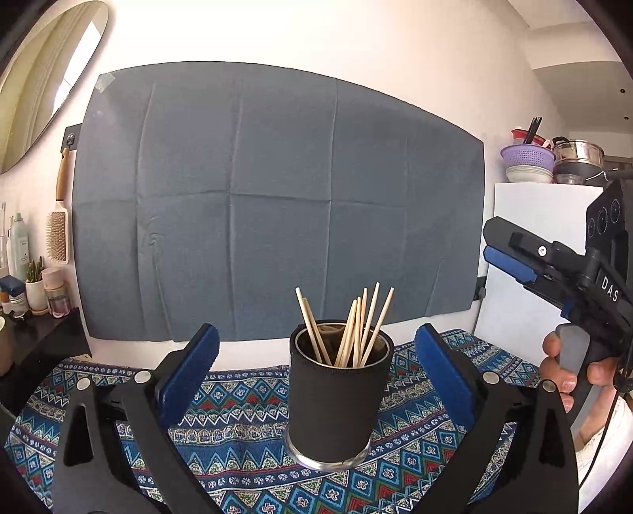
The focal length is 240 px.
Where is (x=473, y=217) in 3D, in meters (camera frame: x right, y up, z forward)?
(0.531, 0.135, 0.689)

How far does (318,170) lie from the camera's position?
0.491 m

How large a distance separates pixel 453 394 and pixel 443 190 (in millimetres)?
685

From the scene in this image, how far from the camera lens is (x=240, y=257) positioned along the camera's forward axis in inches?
18.40

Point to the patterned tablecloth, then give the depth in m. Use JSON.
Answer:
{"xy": [245, 399], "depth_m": 0.319}

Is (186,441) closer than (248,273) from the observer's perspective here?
Yes

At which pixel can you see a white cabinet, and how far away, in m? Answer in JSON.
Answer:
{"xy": [518, 316], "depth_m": 0.619}

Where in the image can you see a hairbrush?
[59, 233]

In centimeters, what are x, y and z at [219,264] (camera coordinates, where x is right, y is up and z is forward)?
(-18.9, -1.3, 45.6)

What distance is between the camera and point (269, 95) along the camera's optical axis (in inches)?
16.74

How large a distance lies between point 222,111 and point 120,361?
2.001 ft

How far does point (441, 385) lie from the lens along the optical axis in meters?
0.078

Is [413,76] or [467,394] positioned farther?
[413,76]

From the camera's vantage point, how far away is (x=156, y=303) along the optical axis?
42.3 cm

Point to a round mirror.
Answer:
[44, 79]

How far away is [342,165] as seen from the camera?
1.662 feet

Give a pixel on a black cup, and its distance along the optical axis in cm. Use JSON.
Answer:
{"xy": [330, 399], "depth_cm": 19.7}

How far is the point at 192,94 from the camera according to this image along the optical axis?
1.215 ft

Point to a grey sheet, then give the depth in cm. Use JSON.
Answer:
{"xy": [277, 198], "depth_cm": 47.2}

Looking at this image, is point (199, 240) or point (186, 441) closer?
point (186, 441)

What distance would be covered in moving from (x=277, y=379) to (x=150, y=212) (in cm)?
39.6

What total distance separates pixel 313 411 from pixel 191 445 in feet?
0.598

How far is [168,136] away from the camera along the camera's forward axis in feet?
1.228
